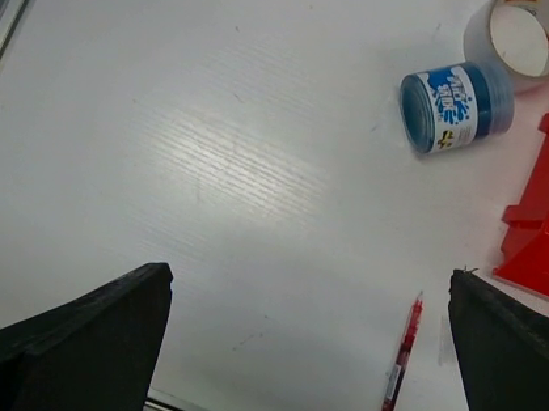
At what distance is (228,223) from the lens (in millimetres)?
429

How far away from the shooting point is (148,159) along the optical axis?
1.408 feet

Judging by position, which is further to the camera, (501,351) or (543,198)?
(543,198)

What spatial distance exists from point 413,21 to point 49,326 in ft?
1.367

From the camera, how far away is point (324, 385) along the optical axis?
0.427 m

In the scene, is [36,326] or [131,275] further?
[131,275]

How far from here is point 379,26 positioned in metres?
0.437

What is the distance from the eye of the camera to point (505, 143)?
43.7cm

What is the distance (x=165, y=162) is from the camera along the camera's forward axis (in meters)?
0.429

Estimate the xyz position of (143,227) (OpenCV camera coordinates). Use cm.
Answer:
(-10.5, 1.8, 42.7)

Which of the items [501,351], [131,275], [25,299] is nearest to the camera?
[501,351]

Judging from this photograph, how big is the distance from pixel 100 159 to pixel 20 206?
0.072 metres

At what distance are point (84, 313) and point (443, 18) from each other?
16.63 inches

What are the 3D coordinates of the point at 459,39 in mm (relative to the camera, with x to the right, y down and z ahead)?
(161, -145, 439)

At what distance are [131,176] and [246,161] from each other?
3.66 inches

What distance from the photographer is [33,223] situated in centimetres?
42.6

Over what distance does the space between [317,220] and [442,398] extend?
0.190 meters

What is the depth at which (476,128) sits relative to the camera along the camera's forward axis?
1.259 feet

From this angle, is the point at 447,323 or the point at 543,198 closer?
the point at 543,198

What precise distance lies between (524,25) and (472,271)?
224mm

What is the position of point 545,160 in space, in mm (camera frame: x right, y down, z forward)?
(231, -39, 417)

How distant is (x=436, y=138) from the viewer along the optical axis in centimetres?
38.2

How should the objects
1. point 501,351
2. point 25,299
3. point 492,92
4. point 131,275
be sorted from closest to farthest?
point 501,351 → point 131,275 → point 492,92 → point 25,299
